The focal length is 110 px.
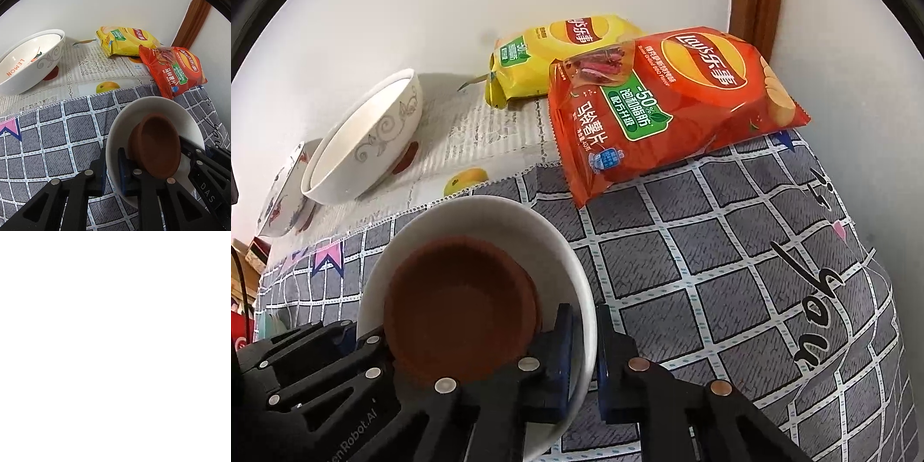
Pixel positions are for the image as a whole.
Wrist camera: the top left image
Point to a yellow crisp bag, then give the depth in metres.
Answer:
(126,41), 0.197 metres

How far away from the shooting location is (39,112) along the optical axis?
13.8cm

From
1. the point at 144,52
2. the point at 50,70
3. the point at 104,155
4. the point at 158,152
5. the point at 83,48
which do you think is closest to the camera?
the point at 104,155

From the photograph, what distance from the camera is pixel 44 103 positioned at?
5.71 inches

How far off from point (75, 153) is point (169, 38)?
52.3 cm

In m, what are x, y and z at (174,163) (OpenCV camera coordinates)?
(0.068, 0.053, 0.104)

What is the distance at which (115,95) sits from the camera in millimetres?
170

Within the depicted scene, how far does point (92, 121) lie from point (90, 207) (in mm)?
119

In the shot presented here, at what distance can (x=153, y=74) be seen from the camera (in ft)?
0.578

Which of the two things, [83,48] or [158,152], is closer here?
[158,152]

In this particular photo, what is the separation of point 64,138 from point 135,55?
0.234 m

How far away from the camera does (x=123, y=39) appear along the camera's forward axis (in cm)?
19.4

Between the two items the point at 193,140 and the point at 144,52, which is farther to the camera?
the point at 144,52

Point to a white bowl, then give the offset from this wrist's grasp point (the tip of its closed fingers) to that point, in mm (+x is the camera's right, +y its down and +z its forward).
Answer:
[170,110], offset (74, -52, -2)

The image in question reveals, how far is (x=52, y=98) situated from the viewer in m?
0.151

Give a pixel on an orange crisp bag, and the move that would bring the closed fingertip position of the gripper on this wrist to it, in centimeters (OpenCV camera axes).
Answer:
(174,69), offset (11.1, -12.9, 3.7)

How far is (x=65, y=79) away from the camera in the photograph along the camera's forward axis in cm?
18.3

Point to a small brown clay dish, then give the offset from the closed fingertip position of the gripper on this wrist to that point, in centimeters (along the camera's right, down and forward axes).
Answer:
(156, 145), offset (5.3, -0.9, -0.9)

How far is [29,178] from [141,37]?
0.368 m

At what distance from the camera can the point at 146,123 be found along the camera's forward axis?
111 millimetres

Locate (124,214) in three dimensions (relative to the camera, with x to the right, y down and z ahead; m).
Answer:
(0.013, 0.124, 0.096)
